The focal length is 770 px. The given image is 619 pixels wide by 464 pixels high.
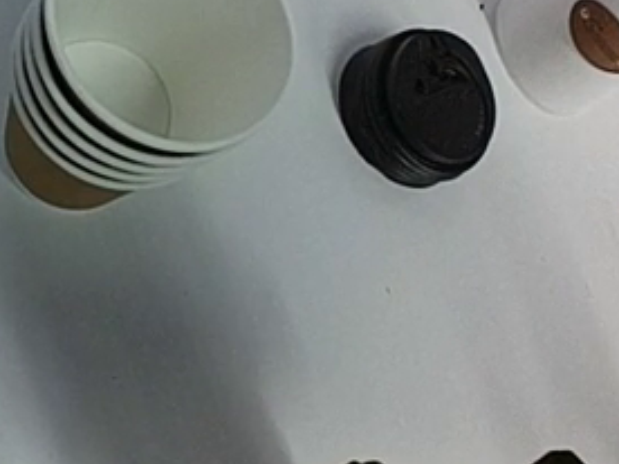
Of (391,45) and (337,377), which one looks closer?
(337,377)

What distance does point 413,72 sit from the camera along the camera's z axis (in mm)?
425

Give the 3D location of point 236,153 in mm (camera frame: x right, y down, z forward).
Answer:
(-39, -42, 401)

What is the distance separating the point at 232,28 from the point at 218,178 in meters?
0.127

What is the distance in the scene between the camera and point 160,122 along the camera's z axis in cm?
31.7

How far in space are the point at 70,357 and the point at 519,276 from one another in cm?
29.0

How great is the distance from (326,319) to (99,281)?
124 mm

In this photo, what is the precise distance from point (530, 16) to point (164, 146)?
14.35 inches

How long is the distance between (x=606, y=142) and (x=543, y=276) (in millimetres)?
144

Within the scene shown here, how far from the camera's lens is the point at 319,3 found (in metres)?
0.457

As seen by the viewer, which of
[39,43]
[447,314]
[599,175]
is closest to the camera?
[39,43]

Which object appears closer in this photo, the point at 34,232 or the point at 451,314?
the point at 34,232

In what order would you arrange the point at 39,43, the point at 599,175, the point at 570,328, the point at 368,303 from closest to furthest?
the point at 39,43
the point at 368,303
the point at 570,328
the point at 599,175

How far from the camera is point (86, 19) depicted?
28.6cm

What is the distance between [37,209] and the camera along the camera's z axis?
0.339m

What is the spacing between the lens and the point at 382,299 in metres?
0.428

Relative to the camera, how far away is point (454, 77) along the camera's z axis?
1.447 feet

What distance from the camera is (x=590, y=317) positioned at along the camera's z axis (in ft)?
1.700

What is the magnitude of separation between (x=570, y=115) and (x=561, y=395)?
0.678 feet

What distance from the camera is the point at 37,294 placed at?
0.331m

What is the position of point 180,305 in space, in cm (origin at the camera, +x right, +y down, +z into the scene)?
(-6.2, 3.6, 36.5)

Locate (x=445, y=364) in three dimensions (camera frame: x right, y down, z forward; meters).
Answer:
(0.081, 0.078, 0.442)

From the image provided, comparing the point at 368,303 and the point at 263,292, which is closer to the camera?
the point at 263,292
